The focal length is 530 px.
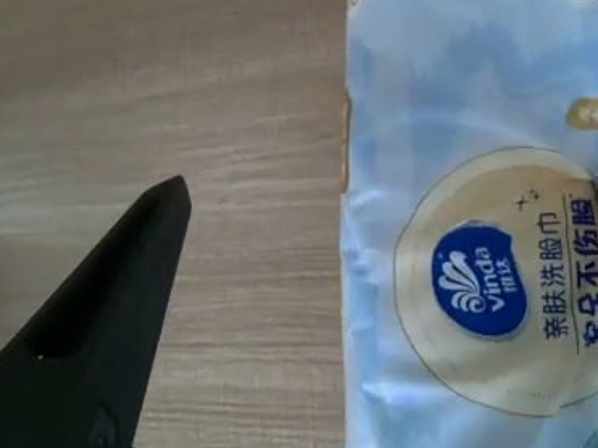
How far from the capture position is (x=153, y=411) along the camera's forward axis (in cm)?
25.1

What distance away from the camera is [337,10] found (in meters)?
0.238

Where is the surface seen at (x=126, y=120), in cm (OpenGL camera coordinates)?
(-8.5, 5.2, -27.2)

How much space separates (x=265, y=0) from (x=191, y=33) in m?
0.041

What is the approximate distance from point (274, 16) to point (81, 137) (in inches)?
4.61

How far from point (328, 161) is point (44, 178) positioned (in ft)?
0.506

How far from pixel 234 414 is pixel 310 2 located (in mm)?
191

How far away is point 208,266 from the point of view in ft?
0.816

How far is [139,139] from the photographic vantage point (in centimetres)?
26.8

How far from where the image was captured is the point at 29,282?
0.931 ft

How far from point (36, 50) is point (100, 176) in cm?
8.5

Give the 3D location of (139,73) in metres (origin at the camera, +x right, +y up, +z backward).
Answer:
(-0.079, 0.076, -0.272)

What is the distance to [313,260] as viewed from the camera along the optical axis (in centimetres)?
23.1

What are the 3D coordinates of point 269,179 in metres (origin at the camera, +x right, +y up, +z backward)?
(-0.012, 0.020, -0.242)

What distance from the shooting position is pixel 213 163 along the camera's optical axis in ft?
0.828

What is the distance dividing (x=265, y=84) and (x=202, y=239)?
0.255ft

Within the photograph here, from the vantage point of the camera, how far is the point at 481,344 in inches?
4.22

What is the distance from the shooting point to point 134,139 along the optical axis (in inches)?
10.60
